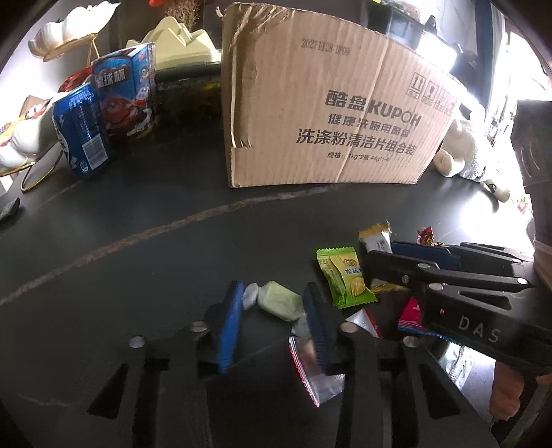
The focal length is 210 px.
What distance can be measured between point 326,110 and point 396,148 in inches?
3.62

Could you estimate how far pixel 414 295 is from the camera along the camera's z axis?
8.3 centimetres

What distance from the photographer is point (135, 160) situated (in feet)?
0.665

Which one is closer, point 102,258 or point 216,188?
point 102,258

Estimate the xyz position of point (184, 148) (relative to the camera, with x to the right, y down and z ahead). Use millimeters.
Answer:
(-105, -102, 222)

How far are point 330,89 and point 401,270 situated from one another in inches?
4.90

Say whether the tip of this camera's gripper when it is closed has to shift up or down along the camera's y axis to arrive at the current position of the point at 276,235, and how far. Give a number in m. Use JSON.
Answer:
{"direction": "up", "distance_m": 0.034}

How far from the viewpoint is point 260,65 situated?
97 millimetres

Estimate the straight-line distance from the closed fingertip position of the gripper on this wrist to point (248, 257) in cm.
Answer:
2.9

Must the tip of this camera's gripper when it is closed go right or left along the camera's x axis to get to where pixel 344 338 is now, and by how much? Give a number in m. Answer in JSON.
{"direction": "right", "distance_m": 0.027}

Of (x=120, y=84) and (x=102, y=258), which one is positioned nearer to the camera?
(x=102, y=258)

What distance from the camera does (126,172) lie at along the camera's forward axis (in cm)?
18.9

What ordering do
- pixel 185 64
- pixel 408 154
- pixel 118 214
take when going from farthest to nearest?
1. pixel 185 64
2. pixel 408 154
3. pixel 118 214

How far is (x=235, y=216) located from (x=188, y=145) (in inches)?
5.21

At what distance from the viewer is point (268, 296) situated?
11.7cm

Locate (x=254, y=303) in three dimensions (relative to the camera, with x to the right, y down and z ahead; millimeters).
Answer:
(-12, 42, 124)

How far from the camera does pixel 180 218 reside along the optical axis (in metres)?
0.158

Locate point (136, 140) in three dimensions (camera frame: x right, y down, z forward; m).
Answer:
(-0.194, -0.132, 0.232)

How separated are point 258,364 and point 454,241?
23.9cm

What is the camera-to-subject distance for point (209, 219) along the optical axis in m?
0.161

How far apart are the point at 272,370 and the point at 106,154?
0.279 metres

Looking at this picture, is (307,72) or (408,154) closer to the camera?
(307,72)

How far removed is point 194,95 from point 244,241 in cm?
22.6

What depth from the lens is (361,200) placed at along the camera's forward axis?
0.636 ft

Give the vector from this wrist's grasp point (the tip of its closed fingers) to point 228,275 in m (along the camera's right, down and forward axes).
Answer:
(-0.029, -0.008, 0.004)

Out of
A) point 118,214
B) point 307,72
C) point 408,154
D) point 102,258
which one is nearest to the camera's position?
point 307,72

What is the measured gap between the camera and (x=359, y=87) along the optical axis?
11.6 centimetres
